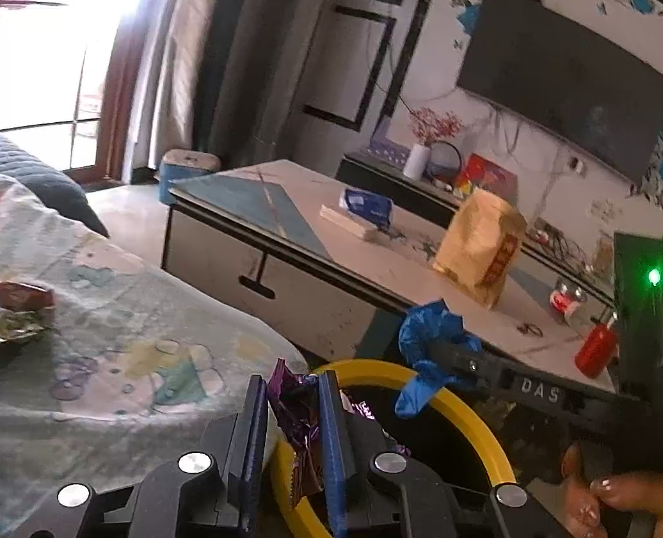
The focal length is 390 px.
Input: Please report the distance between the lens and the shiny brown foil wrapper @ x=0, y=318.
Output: About 0.7 feet.
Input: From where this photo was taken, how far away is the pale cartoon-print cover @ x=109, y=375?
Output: About 0.8 feet.
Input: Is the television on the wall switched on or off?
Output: The television looks switched off, as its screen is dark.
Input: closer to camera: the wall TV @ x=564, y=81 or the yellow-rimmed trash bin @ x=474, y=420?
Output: The yellow-rimmed trash bin.
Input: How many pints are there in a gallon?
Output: There are eight pints in a gallon.
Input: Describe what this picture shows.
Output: A gripper holds a shiny wrapper by a bin in a living room, with a low table, a wall-mounted television and a cartoon-print cover in view.
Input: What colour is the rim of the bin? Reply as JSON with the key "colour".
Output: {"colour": "yellow"}
